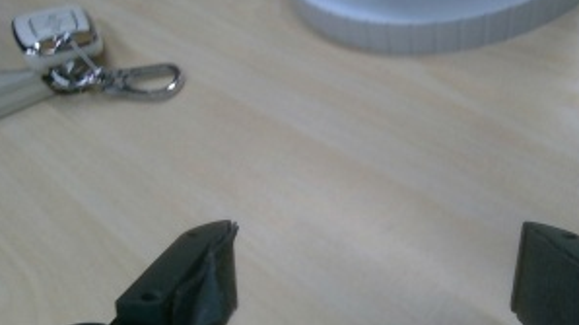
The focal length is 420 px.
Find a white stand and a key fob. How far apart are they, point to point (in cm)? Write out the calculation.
White stand: pixel (397, 18), depth ≈ 18.5 cm
Key fob: pixel (49, 28), depth ≈ 21.7 cm
Offset across the image ≈ 17.6 cm
Depth offset = 21.7 - 18.5 = 3.2 cm
Straight-line distance = sqrt(offset across the image^2 + depth offset^2) = sqrt(17.6^2 + 3.2^2) = 17.9 cm
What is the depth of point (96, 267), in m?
0.168
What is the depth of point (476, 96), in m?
0.171
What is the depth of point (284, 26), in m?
0.219
